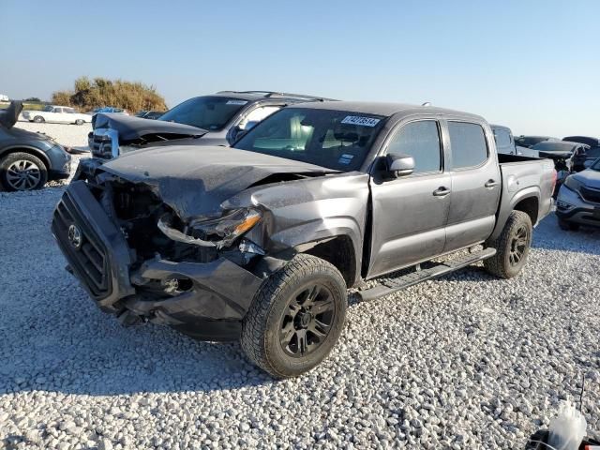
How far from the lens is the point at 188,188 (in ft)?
10.1

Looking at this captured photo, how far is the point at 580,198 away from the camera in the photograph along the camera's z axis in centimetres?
855

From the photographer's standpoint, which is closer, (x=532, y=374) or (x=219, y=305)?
(x=219, y=305)

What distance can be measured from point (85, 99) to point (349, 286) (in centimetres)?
4831

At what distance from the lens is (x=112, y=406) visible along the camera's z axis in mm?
2861

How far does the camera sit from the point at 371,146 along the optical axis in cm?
385

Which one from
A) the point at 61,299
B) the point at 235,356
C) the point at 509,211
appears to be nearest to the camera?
the point at 235,356

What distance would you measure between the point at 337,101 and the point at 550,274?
3589 millimetres

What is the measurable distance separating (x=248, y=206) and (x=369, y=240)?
116cm

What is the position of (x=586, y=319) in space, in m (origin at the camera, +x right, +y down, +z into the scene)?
(2.82, 0.93, 4.73)

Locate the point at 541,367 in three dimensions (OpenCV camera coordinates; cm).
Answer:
(186, 110, 370)

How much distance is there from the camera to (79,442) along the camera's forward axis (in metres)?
2.55

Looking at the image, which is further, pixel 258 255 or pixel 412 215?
pixel 412 215

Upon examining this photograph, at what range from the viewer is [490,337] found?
4160mm

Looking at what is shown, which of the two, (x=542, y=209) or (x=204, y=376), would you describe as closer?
(x=204, y=376)

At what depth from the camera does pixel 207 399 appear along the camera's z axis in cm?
300

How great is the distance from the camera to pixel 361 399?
3.11 m

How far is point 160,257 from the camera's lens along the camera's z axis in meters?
3.04

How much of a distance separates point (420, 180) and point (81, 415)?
9.99 ft

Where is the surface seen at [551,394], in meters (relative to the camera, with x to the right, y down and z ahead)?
(1.76, 1.19, 3.37)

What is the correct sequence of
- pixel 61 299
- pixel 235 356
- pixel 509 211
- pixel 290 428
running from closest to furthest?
pixel 290 428 < pixel 235 356 < pixel 61 299 < pixel 509 211

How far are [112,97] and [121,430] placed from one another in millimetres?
47655

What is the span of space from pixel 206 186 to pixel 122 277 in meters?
0.77
